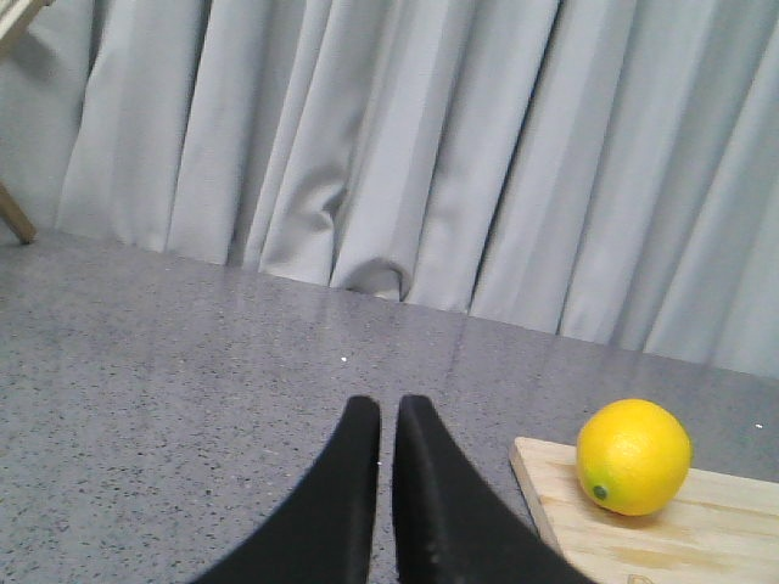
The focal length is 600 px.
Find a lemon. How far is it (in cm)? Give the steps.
Position in the image: (634, 449)
Endpoints: (591, 498), (674, 416)
Size in the image = √((674 - 591)² + (498 - 416)²) = 117 px
True size ≈ 7.8 cm
Depth = focal length · true size / size in the image = 600 · 7.8 / 117 = 40.0 cm
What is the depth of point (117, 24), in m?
0.649
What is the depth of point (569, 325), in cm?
79.0
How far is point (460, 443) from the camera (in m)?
0.465
